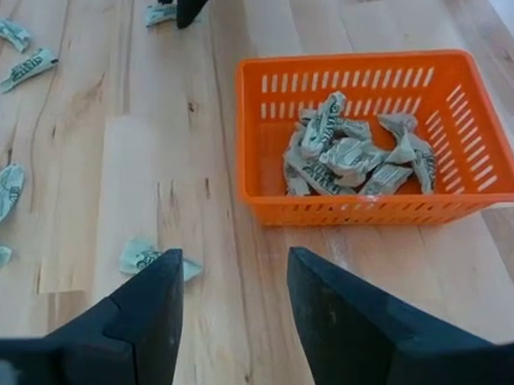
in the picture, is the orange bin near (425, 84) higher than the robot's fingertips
Yes.
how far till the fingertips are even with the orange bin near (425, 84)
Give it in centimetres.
It's 18.8cm.
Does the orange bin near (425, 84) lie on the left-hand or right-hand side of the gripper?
Right!
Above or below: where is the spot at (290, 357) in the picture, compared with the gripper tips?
In the picture, the spot at (290, 357) is below the gripper tips.
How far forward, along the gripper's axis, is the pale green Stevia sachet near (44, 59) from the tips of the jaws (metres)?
Still 0.286m.
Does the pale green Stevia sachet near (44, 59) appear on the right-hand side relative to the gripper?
No
